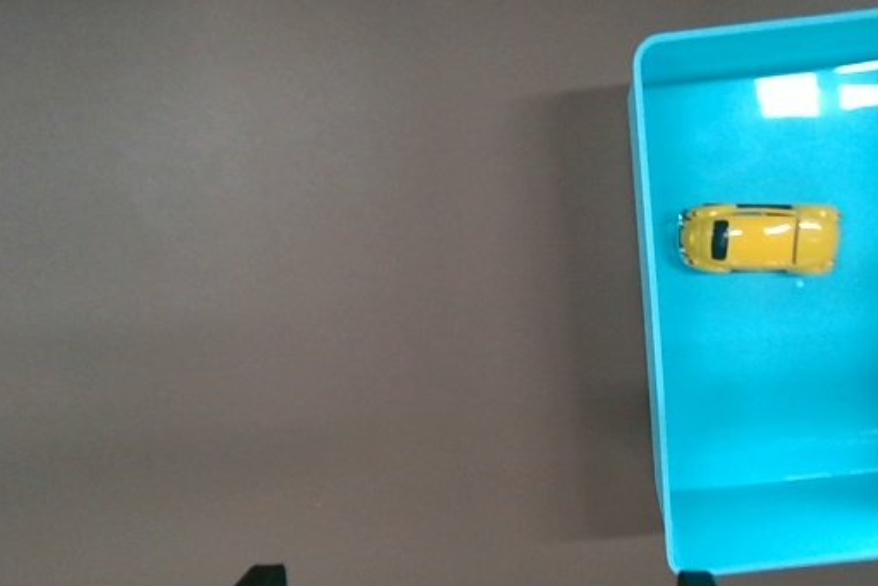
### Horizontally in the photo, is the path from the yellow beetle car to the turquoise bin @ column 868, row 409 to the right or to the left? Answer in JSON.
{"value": "right"}

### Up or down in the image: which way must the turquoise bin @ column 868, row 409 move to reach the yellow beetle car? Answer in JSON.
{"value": "up"}

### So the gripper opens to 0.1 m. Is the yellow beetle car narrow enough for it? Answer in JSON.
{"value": true}

